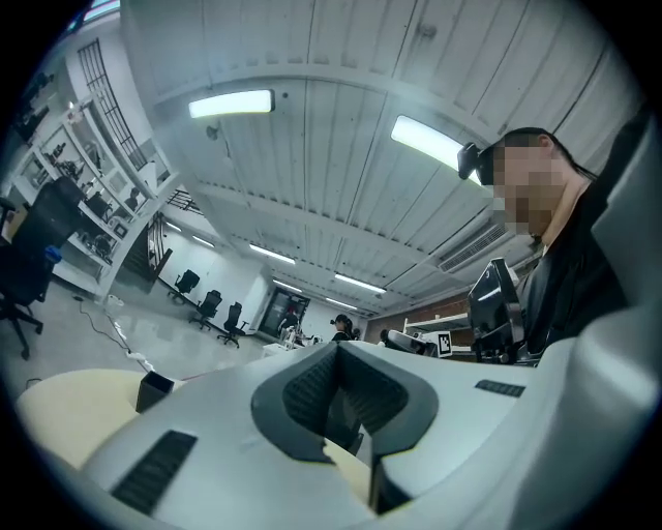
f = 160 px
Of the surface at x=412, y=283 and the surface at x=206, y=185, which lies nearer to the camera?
The surface at x=206, y=185.
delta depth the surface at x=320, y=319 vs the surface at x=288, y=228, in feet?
5.8 feet.
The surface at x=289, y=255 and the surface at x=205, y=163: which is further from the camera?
The surface at x=289, y=255.
